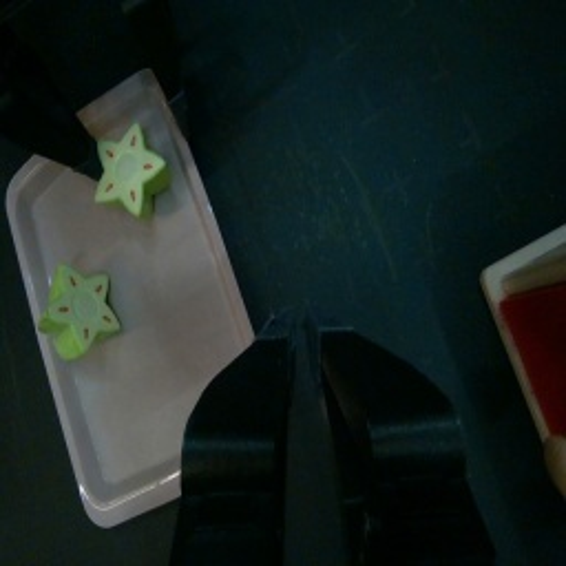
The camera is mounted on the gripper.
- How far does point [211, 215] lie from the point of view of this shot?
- ~0.233 metres
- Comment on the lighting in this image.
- Dim and underexposed.
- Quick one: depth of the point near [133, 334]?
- ~0.240 metres
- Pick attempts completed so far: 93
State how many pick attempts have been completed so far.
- 93 pick attempts have been completed so far.
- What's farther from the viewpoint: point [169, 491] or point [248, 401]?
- Point [169, 491]
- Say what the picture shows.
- The picture shows a dark gripper over a dark surface, with two green star-shaped objects on a pale tray to the left and part of a red-lined container to the right.
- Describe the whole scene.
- A pale tray holding two green star-shaped pieces with small red marks sits on a dark surface. Black gripper fingers reach in from the bottom of the view. At the right edge, part of a light-coloured container with a red interior is visible.
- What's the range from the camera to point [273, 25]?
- ~0.249 metres
